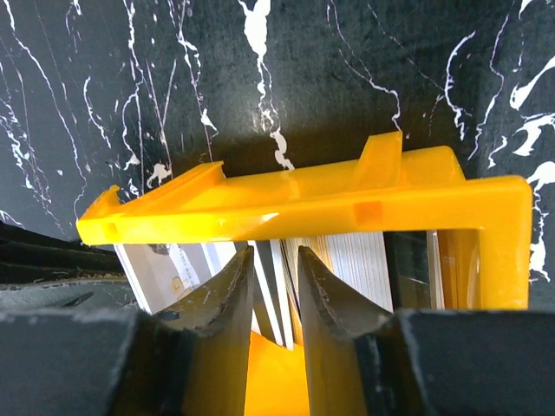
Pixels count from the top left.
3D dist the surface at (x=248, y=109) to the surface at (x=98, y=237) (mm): 89
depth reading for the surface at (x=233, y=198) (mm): 141
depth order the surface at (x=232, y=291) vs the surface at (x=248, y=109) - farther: surface at (x=248, y=109)
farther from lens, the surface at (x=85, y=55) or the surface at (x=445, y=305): surface at (x=85, y=55)
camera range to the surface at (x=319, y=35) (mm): 143
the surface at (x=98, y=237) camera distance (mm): 123
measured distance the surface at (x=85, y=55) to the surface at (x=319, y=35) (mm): 130
